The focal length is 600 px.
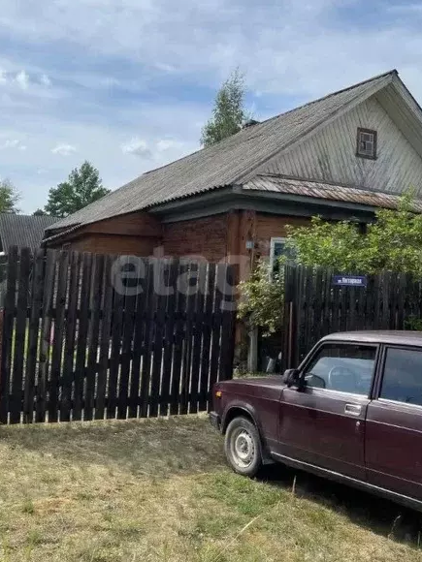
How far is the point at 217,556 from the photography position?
351 centimetres

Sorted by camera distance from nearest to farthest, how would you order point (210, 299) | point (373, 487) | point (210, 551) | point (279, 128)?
1. point (210, 551)
2. point (373, 487)
3. point (210, 299)
4. point (279, 128)

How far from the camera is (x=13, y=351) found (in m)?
6.45

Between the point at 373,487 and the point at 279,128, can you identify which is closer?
the point at 373,487

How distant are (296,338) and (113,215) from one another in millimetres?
8255

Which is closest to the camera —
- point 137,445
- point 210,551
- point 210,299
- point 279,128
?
point 210,551

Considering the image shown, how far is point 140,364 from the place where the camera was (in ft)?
23.5

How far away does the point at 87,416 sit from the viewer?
6.79 m

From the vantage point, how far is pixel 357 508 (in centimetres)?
482

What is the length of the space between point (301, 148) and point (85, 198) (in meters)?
60.6

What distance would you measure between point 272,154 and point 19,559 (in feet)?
33.8

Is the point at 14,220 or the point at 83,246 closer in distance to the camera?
the point at 83,246

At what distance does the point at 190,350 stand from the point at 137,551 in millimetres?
3984

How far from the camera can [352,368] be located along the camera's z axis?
460 centimetres

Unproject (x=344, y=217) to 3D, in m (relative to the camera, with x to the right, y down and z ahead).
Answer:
(2.99, -1.42, 13.45)

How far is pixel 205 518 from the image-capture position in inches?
167

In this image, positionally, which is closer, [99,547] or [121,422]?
[99,547]

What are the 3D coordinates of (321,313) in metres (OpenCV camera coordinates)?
(1.51, 0.44, 8.23)

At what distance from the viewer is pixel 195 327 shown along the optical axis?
7562 millimetres

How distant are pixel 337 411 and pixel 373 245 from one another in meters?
5.42

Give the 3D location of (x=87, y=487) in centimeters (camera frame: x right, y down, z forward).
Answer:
(-100, 167, 481)

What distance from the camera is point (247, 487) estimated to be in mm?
5030

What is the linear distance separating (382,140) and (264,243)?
15.8 ft
